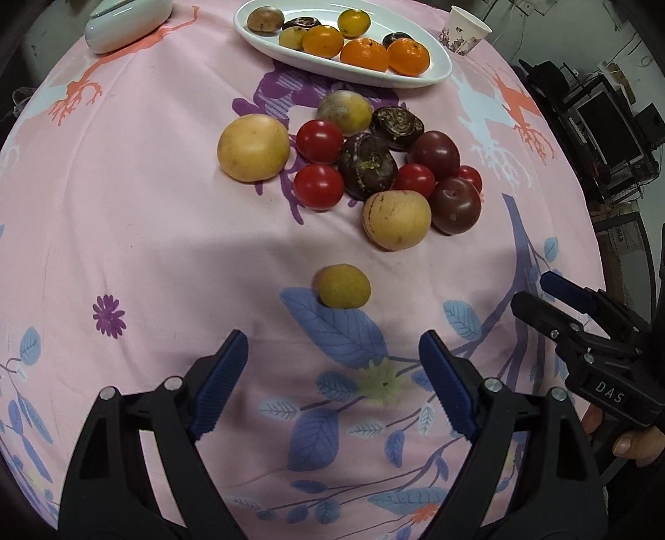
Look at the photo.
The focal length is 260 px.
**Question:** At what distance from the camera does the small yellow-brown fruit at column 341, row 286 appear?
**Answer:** Approximately 0.130 m.

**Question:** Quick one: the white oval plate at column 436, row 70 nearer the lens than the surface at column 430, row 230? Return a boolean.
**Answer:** False

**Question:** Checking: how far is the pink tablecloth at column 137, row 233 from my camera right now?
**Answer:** Approximately 0.127 m.

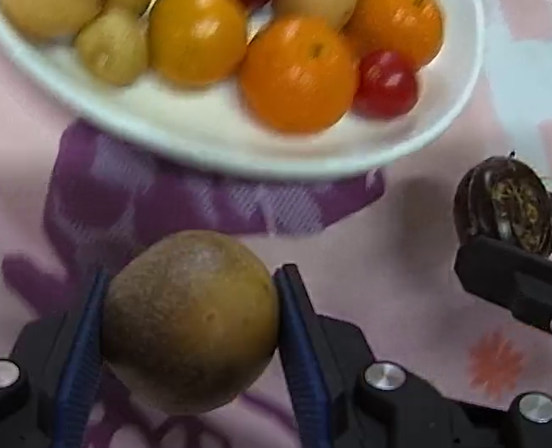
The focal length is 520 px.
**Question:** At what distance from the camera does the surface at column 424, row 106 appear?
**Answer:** Approximately 0.218 m.

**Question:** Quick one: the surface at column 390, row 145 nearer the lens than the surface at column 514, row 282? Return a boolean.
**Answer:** False

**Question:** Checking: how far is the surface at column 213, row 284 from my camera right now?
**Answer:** Approximately 0.104 m.

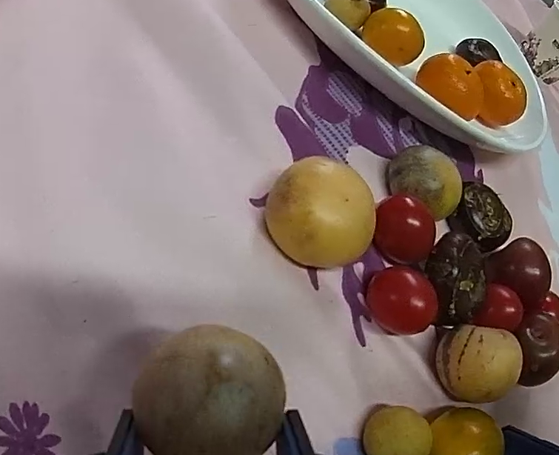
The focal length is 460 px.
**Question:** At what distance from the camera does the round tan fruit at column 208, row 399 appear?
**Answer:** Approximately 0.098 m.

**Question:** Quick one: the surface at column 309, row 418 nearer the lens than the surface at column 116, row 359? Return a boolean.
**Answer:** False

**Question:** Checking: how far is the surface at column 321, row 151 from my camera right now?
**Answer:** Approximately 0.215 m.

